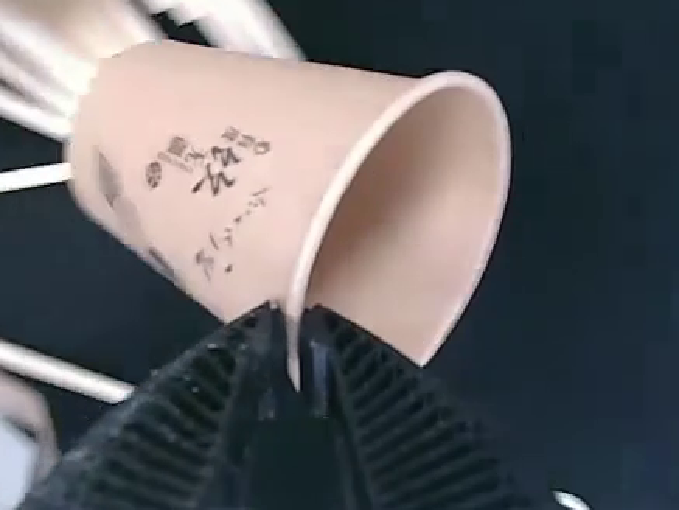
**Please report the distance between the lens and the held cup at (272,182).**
140 millimetres.

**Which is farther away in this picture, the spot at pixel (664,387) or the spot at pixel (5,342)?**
The spot at pixel (664,387).

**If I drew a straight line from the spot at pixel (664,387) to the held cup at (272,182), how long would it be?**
272 millimetres.

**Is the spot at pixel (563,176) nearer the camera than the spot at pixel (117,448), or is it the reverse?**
The spot at pixel (117,448).

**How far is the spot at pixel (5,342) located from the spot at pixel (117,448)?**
172 millimetres.

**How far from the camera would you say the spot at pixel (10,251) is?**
238 millimetres.

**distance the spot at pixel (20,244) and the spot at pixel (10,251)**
4 millimetres.

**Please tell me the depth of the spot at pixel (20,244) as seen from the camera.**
238 millimetres.

